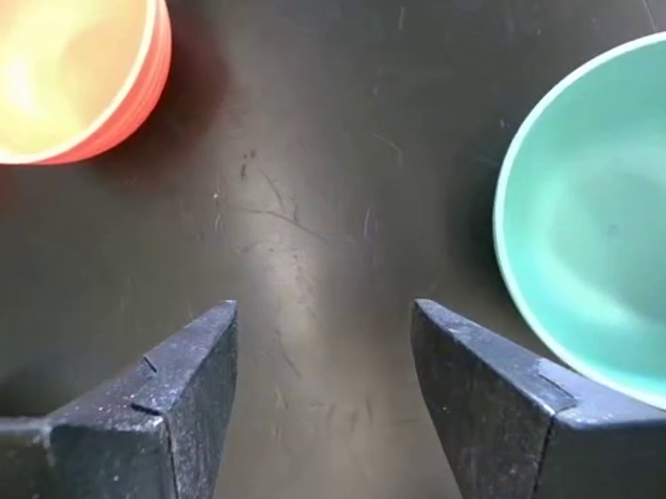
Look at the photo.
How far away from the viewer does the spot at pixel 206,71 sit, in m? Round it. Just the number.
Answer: 0.29
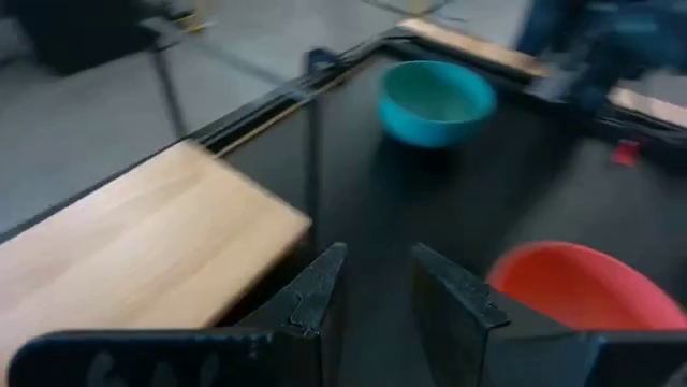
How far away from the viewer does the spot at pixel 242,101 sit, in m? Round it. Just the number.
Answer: 2.06
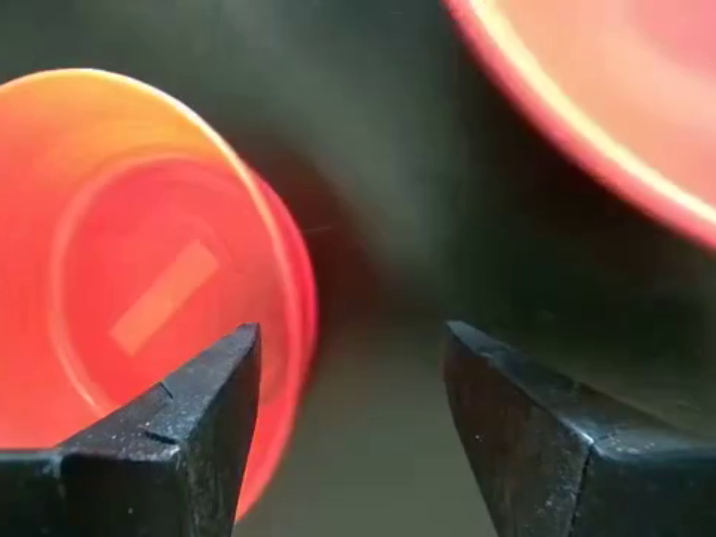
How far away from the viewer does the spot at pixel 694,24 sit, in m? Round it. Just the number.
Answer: 0.11
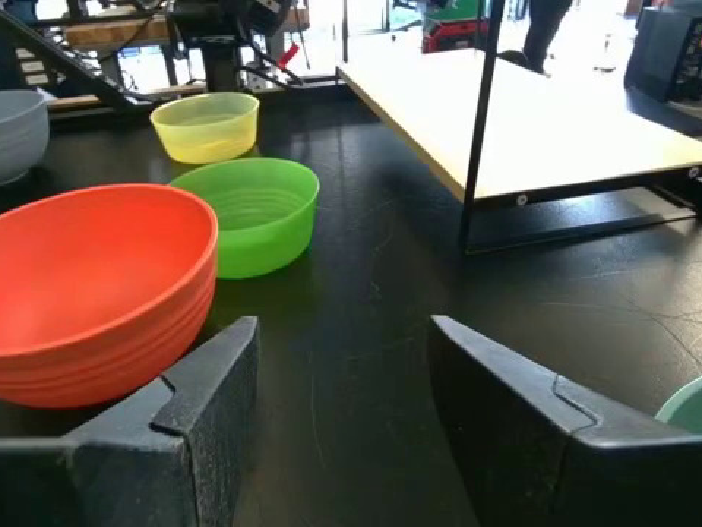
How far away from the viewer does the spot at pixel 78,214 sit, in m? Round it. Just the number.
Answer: 0.29
